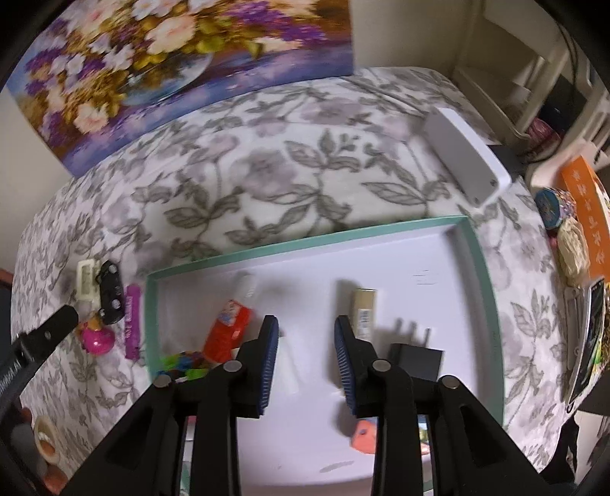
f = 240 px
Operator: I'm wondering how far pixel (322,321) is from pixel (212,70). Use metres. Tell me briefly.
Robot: Going straight from pixel (212,70) to pixel (322,321) covers 0.352 metres.
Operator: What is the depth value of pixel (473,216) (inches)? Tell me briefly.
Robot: Pixel (473,216) sits 7.5 inches from the camera.
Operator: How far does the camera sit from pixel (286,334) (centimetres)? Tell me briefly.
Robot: The distance from the camera to pixel (286,334) is 17.9 centimetres.
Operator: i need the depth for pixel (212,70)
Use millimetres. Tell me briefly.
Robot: Pixel (212,70) sits 228 millimetres from the camera.
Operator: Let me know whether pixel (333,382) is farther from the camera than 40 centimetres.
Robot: No
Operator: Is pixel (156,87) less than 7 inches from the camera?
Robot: No
